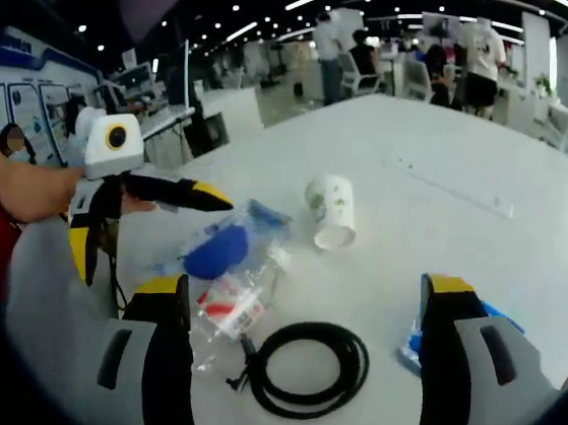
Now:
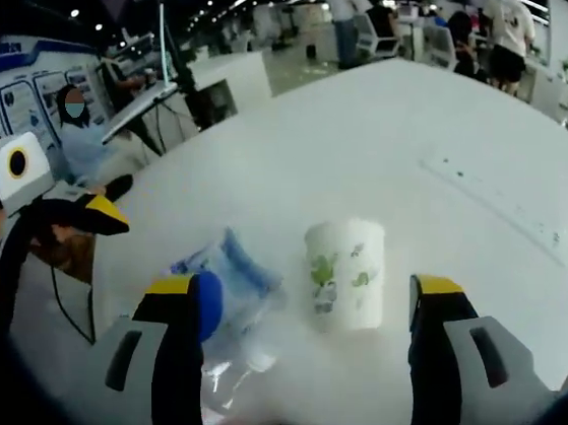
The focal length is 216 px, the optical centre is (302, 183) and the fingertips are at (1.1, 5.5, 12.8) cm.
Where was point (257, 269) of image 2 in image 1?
[275, 213]
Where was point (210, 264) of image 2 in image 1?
[239, 221]
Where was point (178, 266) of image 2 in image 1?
[210, 227]
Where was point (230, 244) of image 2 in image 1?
[254, 207]
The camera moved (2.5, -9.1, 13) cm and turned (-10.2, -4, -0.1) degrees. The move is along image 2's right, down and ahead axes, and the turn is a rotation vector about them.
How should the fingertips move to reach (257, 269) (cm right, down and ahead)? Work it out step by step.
In image 1: (275, 213)
Lens distortion: small
Corrected for the turn = (275, 213) rotated by (10.2, 4, 0.1) degrees = (290, 174)
Parallax in y = 174 - 269 = -95 px
Pixels from centre = 174 - 183 = -9 px
Depth = (focal length * move down - pixels from centre * move ahead) / parallax = (216 * (-9.1) - (-9) * 13) / (-95) = (-1965.6 - (-117)) / (-95) = -1848.6 / (-95) = 19.5 cm
Right of the camera: about -4.4 cm
Down from the camera: about 8.4 cm
Offset = (right, down, depth) - fingertips = (-4.4, 8.4, 19.5) - (1.1, 5.5, 12.8) = (-5.5, 2.9, 6.7) cm
Would the fingertips close on that exact spot? no
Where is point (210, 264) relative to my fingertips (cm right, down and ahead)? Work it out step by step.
In image 1: (239, 221)
Lens distortion: too large to triangulate
Depth: about 21.4 cm
Right of the camera: about -10.3 cm
Down from the camera: about 9.1 cm
Offset = (right, down, depth) - fingertips = (-10.3, 9.1, 21.4) - (1.1, 5.5, 12.8) = (-11.4, 3.6, 8.6) cm
Would the fingertips close on that exact spot? no
